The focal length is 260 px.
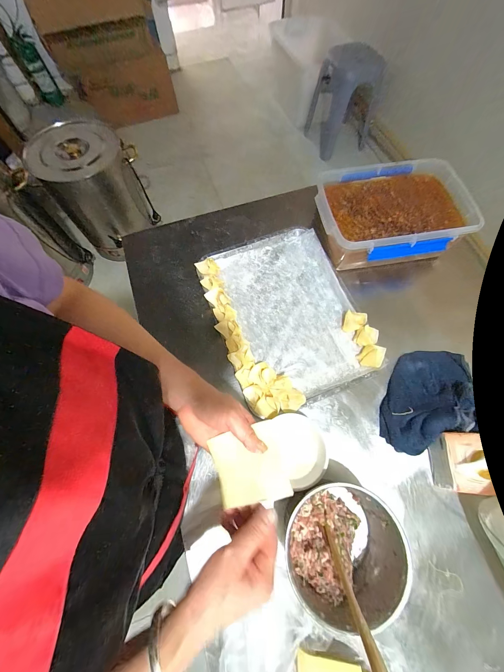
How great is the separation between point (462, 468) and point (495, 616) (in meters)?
0.202

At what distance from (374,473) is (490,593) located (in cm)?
20.7

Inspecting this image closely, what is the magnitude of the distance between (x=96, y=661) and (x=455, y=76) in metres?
1.762

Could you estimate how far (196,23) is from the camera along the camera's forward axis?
4.735 ft

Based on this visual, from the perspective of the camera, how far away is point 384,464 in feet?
1.468

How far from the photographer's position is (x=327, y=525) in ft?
1.218

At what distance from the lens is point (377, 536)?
38.6 centimetres

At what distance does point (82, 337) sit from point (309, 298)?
45.5 centimetres

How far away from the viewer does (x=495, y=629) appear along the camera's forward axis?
365 millimetres

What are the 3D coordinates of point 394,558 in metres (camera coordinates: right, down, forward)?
(0.188, 0.293, 0.341)

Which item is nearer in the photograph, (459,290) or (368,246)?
(368,246)

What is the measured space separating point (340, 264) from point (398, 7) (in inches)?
36.20

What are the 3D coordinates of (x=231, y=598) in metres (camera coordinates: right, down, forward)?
(-0.019, 0.239, 0.236)

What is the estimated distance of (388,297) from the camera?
2.022ft

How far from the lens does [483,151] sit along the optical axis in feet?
3.762

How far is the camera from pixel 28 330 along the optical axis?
0.575 ft

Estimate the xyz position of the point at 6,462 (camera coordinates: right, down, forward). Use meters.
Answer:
(-0.137, 0.071, 0.144)

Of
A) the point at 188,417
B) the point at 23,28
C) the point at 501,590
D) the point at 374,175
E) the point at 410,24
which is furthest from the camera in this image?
the point at 23,28

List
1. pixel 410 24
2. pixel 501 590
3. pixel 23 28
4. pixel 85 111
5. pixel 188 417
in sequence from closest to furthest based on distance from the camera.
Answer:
pixel 188 417, pixel 501 590, pixel 410 24, pixel 23 28, pixel 85 111

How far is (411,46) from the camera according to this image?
3.061ft

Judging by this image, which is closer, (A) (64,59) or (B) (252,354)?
(B) (252,354)

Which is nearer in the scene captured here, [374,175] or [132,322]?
[132,322]

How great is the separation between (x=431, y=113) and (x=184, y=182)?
1329mm
